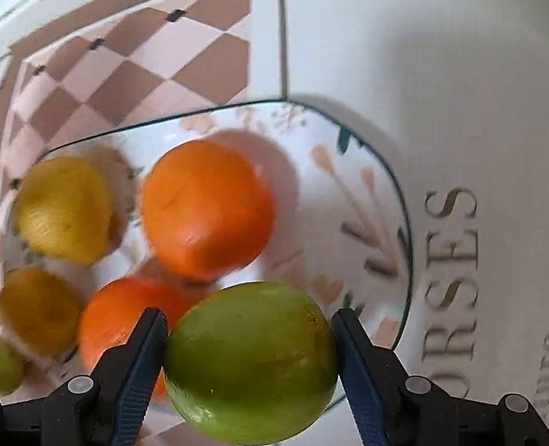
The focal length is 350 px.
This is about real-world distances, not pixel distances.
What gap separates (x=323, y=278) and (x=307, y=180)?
0.050 metres

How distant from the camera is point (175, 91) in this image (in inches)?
8.81

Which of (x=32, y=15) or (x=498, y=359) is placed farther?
(x=32, y=15)

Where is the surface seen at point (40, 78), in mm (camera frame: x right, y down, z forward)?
(-231, -146, 277)

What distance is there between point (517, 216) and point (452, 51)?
10.3cm

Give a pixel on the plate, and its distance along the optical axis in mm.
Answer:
(388,202), 151 mm

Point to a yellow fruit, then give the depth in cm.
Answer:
(65,208), 16.6 cm

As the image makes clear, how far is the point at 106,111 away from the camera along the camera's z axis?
0.241m

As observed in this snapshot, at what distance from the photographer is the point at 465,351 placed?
157 mm

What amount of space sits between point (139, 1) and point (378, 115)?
22.8 centimetres

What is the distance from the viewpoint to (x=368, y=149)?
15.4 cm

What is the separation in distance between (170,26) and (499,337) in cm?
30.0

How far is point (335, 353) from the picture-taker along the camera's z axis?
0.326 ft

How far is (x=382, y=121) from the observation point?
18.4cm

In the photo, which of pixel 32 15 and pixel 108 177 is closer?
pixel 108 177

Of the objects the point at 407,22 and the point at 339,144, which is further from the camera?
the point at 407,22

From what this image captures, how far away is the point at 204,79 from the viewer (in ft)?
0.717

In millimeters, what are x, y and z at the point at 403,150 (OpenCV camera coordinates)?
(70, -39, 179)

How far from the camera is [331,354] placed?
0.317 ft
